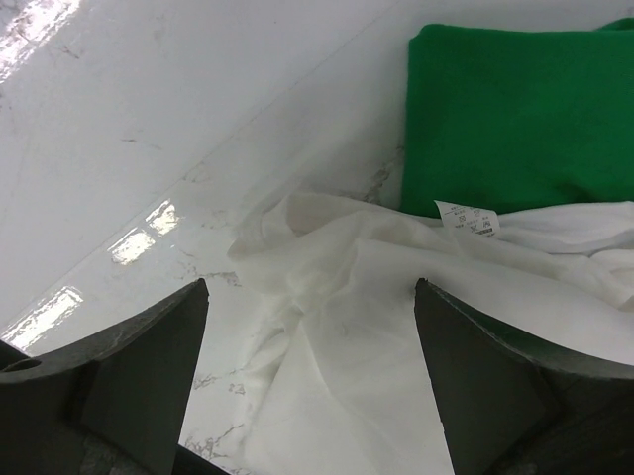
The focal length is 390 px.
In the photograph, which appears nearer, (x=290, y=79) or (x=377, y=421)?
(x=290, y=79)

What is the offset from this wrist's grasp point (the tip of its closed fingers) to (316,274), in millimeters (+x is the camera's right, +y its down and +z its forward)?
(3, -4, 33)

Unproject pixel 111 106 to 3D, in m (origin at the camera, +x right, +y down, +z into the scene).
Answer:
(-0.086, -0.056, 0.162)

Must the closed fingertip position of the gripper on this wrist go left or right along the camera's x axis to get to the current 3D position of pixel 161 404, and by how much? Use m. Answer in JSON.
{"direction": "left", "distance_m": 0.040}

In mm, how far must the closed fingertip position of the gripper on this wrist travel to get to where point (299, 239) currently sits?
35

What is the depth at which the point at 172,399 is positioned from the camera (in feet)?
0.370

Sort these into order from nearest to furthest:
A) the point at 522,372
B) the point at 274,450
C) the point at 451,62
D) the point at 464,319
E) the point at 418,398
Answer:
the point at 522,372 < the point at 464,319 < the point at 451,62 < the point at 418,398 < the point at 274,450

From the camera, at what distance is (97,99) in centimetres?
15.9

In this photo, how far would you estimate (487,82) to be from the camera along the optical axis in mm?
161

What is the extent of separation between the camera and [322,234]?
0.177 meters

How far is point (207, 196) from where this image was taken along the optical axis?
0.186 m

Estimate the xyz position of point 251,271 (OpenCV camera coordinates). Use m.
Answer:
(-0.030, 0.016, 0.182)

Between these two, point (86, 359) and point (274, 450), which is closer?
point (86, 359)

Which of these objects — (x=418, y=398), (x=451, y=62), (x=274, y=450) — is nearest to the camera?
(x=451, y=62)

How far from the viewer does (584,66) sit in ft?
0.506

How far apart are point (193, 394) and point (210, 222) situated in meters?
0.117

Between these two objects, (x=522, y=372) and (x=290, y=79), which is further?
(x=290, y=79)

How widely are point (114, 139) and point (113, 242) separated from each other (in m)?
0.051

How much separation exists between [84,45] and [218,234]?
0.096 m

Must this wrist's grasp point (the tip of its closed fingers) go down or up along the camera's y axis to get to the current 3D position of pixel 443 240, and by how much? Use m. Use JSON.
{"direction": "up", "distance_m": 0.020}

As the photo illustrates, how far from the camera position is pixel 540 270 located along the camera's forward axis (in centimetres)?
18.0

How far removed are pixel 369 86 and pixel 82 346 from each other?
153 mm

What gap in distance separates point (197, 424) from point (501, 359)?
22.7cm

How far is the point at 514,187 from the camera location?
0.178 metres

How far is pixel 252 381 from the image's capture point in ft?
0.796

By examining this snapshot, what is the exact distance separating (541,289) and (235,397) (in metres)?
0.187

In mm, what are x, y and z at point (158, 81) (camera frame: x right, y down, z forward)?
(-65, -66, 161)
